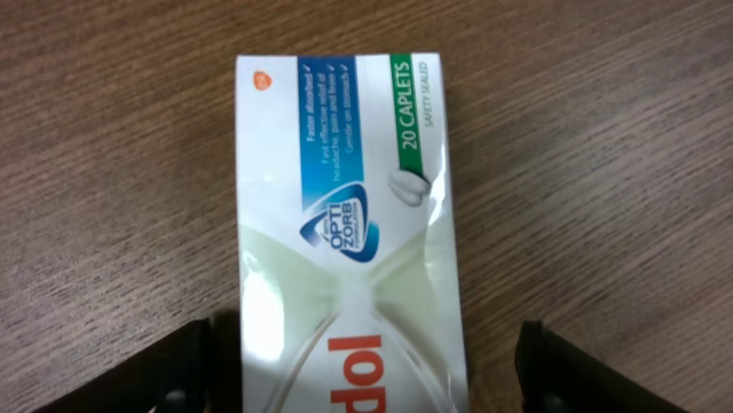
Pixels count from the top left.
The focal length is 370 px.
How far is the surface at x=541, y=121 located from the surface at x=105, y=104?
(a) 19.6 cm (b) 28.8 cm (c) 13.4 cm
(c)
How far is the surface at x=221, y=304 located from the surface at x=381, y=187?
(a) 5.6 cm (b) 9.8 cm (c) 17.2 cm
(a)
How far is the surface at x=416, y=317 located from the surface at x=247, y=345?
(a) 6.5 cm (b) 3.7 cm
(b)
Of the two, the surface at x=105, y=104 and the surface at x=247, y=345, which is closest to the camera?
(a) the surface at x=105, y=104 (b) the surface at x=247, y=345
(b)
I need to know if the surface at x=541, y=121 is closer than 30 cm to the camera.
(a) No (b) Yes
(b)
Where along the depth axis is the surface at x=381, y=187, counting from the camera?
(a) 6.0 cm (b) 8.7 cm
(b)
